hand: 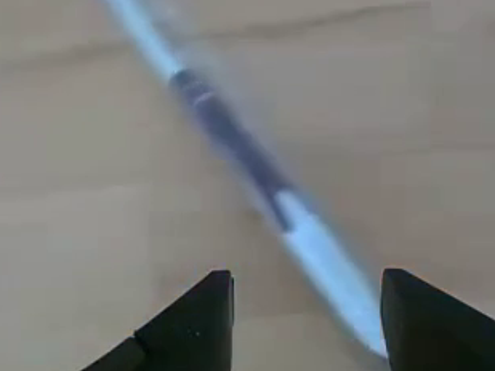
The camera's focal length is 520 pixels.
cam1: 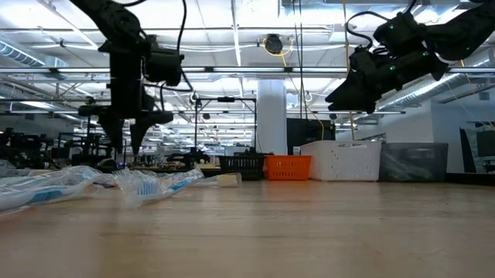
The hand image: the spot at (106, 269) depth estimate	0.174 m
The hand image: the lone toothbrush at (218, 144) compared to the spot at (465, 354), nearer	The spot at (465, 354)
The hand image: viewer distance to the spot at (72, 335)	0.176 m
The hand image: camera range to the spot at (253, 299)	0.166 m
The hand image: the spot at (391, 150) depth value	0.159 m
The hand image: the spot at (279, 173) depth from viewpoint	0.164 m
